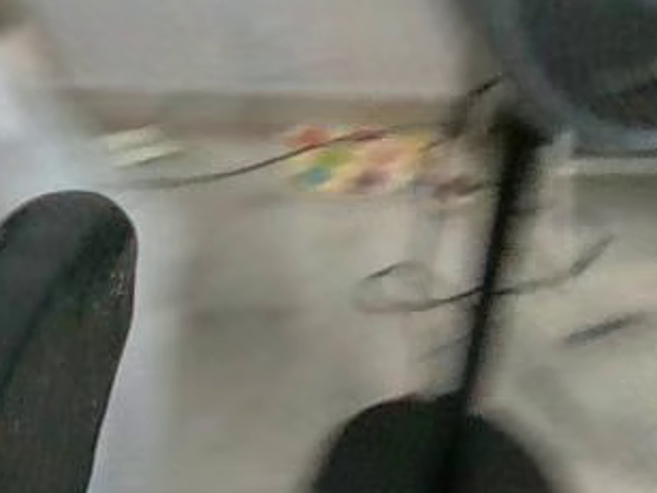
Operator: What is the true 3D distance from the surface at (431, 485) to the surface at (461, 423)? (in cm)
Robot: 12.4
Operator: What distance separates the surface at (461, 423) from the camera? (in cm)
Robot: 87.4
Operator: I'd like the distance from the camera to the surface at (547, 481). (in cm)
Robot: 97.9
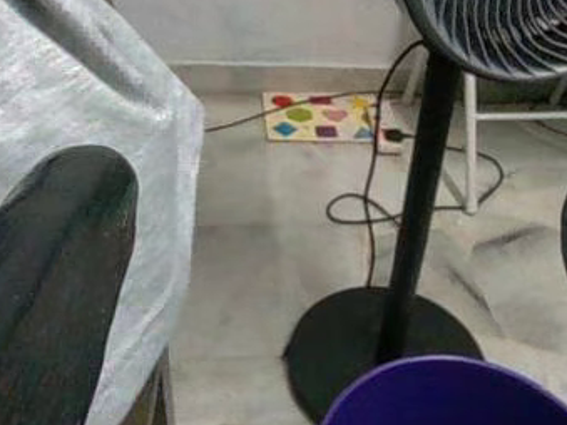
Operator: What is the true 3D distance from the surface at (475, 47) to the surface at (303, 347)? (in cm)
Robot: 59.4
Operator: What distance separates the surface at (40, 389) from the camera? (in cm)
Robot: 7.1
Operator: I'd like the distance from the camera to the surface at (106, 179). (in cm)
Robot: 9.0
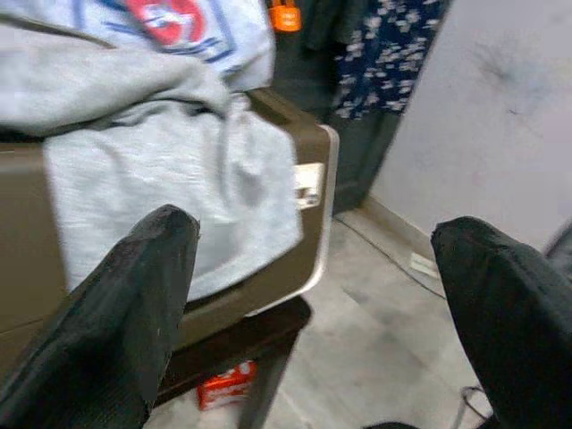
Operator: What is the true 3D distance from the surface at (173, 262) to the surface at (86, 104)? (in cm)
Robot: 22.0
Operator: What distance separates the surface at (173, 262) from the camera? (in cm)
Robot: 8.1
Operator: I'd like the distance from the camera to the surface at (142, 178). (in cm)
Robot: 25.1
